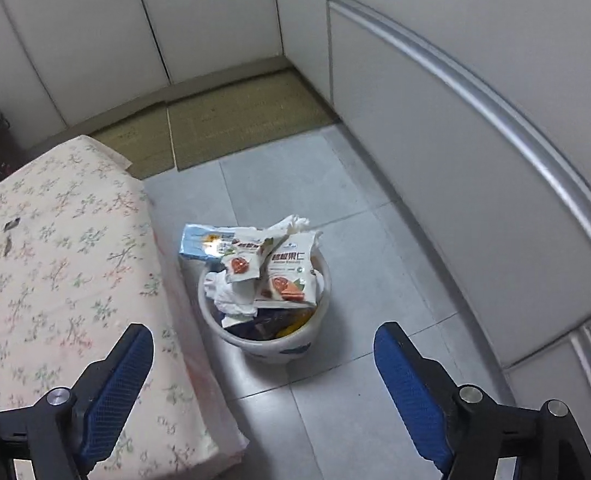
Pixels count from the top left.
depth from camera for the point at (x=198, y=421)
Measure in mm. 302 millimetres
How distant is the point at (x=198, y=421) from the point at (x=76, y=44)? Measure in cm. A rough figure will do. 104 centimetres
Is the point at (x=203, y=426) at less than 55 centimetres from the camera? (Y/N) Y
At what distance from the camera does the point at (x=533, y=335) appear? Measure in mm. 360 millimetres
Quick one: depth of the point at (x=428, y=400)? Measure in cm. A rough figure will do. 7 centimetres
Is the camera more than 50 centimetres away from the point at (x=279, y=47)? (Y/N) Y
